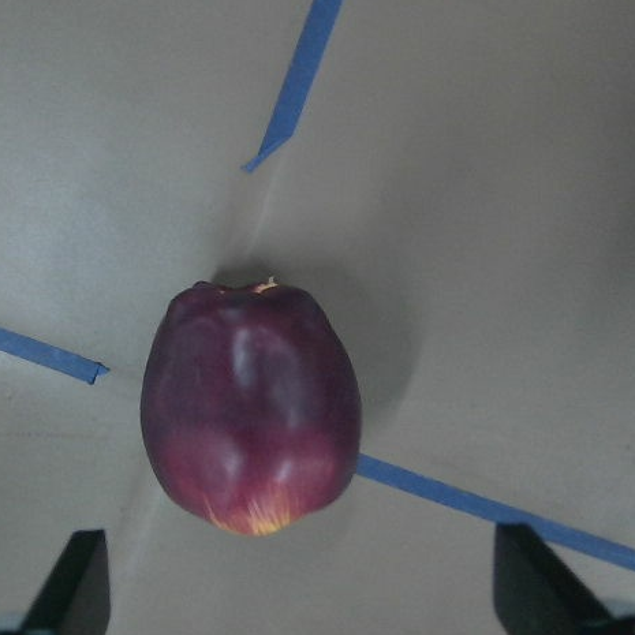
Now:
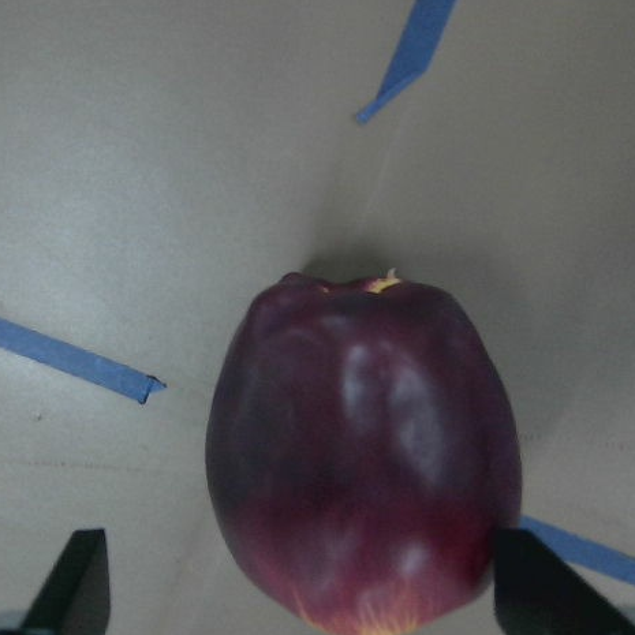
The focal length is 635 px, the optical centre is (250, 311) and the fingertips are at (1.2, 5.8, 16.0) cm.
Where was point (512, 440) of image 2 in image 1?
[353, 387]
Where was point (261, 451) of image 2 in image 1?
[178, 405]
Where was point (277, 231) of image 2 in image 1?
[191, 250]
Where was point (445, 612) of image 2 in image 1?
[309, 508]
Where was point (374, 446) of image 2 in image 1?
[255, 395]
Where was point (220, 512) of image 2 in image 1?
[152, 456]
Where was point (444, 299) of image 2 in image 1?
[304, 296]
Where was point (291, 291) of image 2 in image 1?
[198, 293]
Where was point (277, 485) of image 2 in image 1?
[191, 428]
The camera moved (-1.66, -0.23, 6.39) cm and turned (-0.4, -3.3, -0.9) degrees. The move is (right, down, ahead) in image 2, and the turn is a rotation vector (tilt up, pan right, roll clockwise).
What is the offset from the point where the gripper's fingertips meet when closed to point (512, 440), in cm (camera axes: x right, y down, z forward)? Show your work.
Match in image 1: (353, 387)
Lens distortion: small
Without the rotation = (353, 387) rotated by (0.4, 3.3, 0.9) degrees = (390, 385)
Parallax in x = 390 − 512 = -122 px
Pixels from centre = 390 − 250 = 140 px
Depth = (focal length × move right − pixels from centre × move ahead) ÷ parallax = (635 × (-1.66) − 140 × 6.39) ÷ (-122) = (-1054.1 − 894.6) ÷ (-122) = -1948.7 ÷ (-122) = 16.0 cm
Right of the camera = (x − centre x) × depth ÷ focal length = (512 − 250) × 16.0 ÷ 635 = 6.6 cm
Down from the camera = (y − centre y) × depth ÷ focal length = (440 − 311) × 16.0 ÷ 635 = 3.3 cm
From the fingertips = (right, down, depth) − fingertips = (6.6, 3.3, 16.0) − (1.2, 5.8, 16.0) = (5.4, -2.5, 0.0) cm
Would the fingertips close on that exact spot? no
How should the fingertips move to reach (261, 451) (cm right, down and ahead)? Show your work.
Match in image 1: (178, 405)
Lens distortion: small
Without the rotation = (178, 405) rotated by (0.4, 3.3, 0.9) degrees = (213, 399)
Parallax in y = 399 − 451 = -52 px
Pixels from centre = 399 − 311 = 88 px
Depth = (focal length × move down − pixels from centre × move ahead) ÷ parallax = (635 × (-0.23) − 88 × 6.39) ÷ (-52) = (-146.05 − 562.32) ÷ (-52) = -708.37 ÷ (-52) = 13.6 cm
Right of the camera = (x − centre x) × depth ÷ focal length = (261 − 250) × 13.6 ÷ 635 = 0.2 cm
Down from the camera = (y − centre y) × depth ÷ focal length = (451 − 311) × 13.6 ÷ 635 = 3.0 cm
From the fingertips = (right, down, depth) − fingertips = (0.2, 3.0, 13.6) − (1.2, 5.8, 16.0) = (-1.0, -2.8, -2.4) cm
Would the fingertips close on that exact spot? no
